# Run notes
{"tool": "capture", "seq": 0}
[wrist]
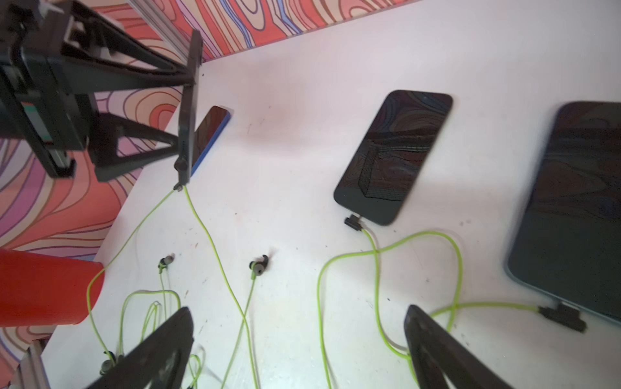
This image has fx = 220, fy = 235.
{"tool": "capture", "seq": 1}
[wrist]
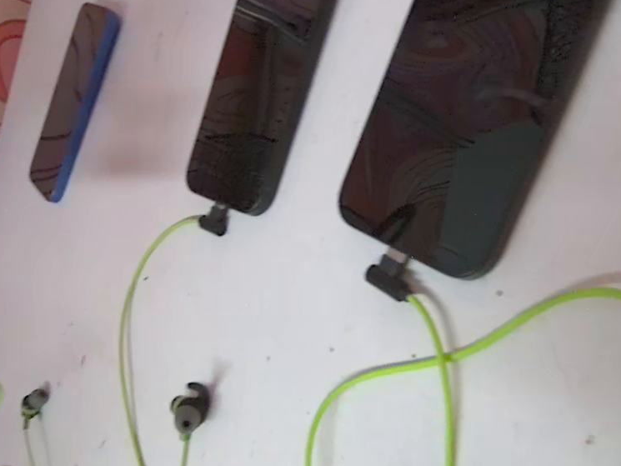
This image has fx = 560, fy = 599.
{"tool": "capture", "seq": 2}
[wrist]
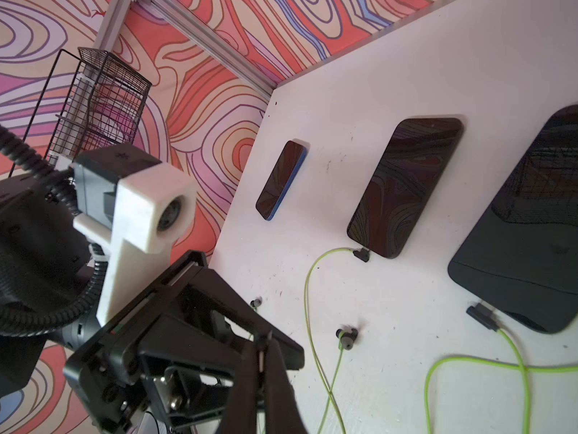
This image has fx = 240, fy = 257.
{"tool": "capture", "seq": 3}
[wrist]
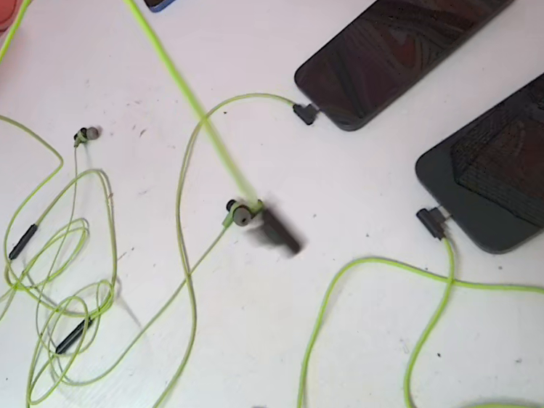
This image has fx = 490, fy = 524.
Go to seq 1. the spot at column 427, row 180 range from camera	20 cm
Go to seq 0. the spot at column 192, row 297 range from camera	30 cm
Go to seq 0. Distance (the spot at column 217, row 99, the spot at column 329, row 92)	29 cm
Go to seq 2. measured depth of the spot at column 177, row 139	59 cm
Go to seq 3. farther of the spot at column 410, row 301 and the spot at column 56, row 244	the spot at column 56, row 244
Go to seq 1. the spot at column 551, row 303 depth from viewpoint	17 cm
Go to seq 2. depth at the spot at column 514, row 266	20 cm
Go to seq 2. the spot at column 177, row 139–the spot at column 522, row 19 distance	61 cm
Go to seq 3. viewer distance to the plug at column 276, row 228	37 cm
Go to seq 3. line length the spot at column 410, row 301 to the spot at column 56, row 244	29 cm
